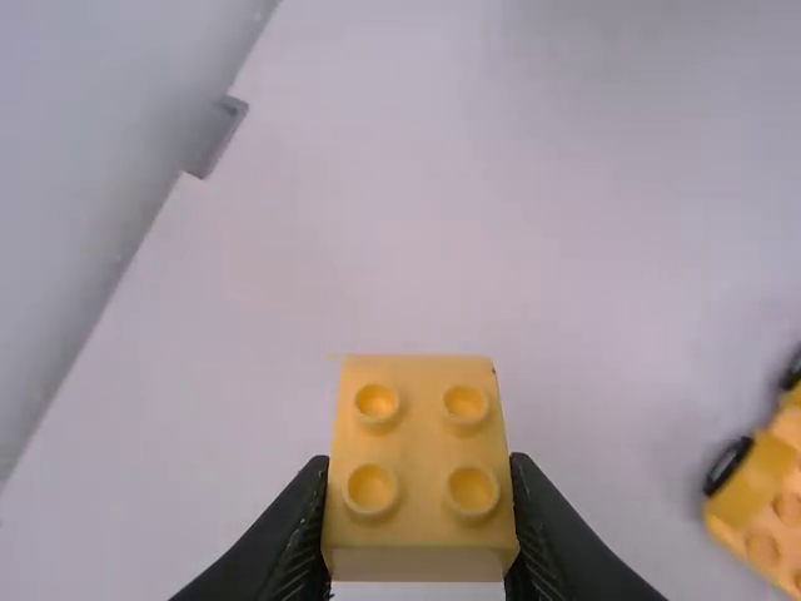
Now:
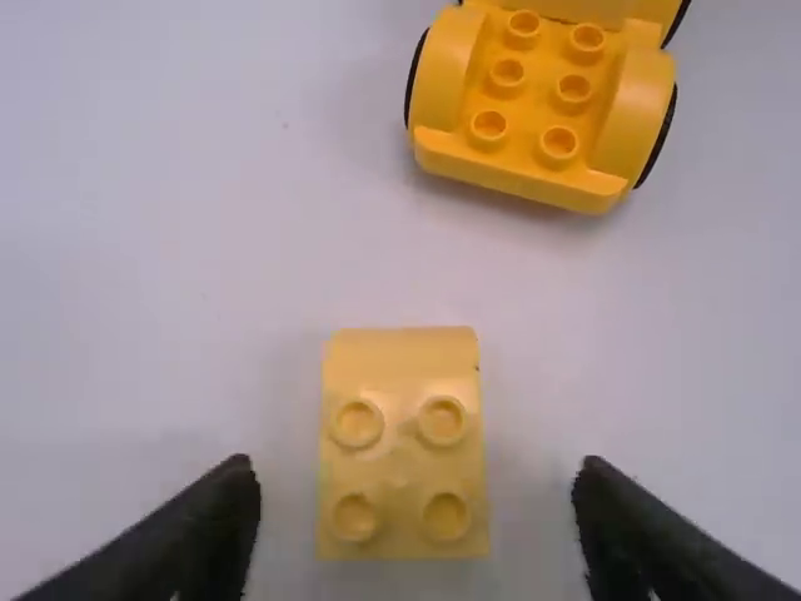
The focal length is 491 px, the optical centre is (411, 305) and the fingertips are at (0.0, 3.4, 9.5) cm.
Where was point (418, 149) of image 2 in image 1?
[708, 524]
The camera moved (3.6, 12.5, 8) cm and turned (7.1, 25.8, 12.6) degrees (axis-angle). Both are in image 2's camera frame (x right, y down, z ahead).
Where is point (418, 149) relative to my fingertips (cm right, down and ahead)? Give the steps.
Same point in image 1: (708, 524)
Lens distortion: small
Without the rotation = (708, 524) rotated by (-7.1, -25.8, -12.6) degrees = (506, 517)
Shift in y = 517 − 149 = 368 px
Pixels from centre = 517 − 305 = 212 px
Depth = (focal length × move down − pixels from centre × move ahead) ÷ shift = (491 × 12.5 − 212 × 8) ÷ 368 = (6137.5 − 1696) ÷ 368 = 4441.5 ÷ 368 = 12.1 cm
Right of the camera = (x − centre x) × depth ÷ focal length = (418 − 411) × 12.1 ÷ 491 = 0.2 cm
Down from the camera = (y − centre y) × depth ÷ focal length = (149 − 305) × 12.1 ÷ 491 = -3.8 cm
Offset = (right, down, depth) − fingertips = (0.2, -3.8, 12.1) − (0.0, 3.4, 9.5) = (0.2, -7.2, 2.6) cm
Between the fingers? no
